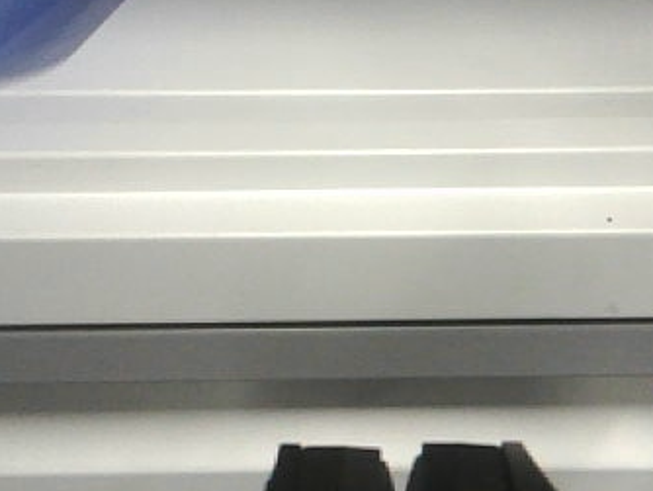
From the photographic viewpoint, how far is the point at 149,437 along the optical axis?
0.818 feet

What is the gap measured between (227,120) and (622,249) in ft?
0.382

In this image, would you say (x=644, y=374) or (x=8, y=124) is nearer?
(x=644, y=374)

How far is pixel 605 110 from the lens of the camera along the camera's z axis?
0.270m

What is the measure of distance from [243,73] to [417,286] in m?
0.128

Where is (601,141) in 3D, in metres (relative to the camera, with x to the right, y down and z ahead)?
(0.071, -0.027, 0.248)

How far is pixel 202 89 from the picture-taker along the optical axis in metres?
0.299

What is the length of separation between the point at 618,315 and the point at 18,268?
13.5cm

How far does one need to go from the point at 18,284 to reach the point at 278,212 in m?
0.059

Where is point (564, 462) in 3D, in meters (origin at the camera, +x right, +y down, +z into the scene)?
(0.061, 0.056, 0.243)

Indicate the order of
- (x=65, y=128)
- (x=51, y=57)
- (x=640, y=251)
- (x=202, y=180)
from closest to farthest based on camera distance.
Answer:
(x=640, y=251), (x=202, y=180), (x=65, y=128), (x=51, y=57)

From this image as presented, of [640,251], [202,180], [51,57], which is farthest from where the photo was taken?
[51,57]

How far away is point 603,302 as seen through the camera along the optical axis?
21.5 centimetres

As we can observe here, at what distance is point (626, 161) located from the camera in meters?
0.236

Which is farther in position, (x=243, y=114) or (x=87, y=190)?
(x=243, y=114)

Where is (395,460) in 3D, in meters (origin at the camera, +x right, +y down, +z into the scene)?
(0.018, 0.057, 0.253)

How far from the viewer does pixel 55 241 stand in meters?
0.214

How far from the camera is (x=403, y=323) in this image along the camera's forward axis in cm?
22.3

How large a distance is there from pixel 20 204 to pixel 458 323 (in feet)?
0.341

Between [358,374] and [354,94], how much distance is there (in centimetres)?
9.9

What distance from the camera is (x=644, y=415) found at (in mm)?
243

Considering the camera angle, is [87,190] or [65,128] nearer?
[87,190]

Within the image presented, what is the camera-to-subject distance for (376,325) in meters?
0.223
